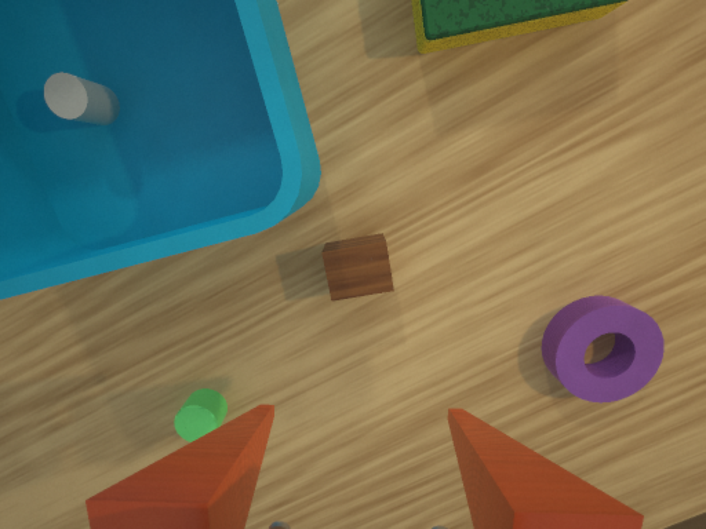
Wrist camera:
Query: Please report the distance between the lens and the cap at (80, 99). [centimetres]
Result: 19.2 cm.
Query: distance from camera to the cylinder at (200, 413) in centimetres?
Result: 24.6 cm.
Query: From the camera's point of view, is the block at (357, 267) more than 40 cm away?
Result: No.
Query: Estimate how far from the lens the bin at (159, 137) is. [centimetres]
Result: 22.3 cm.
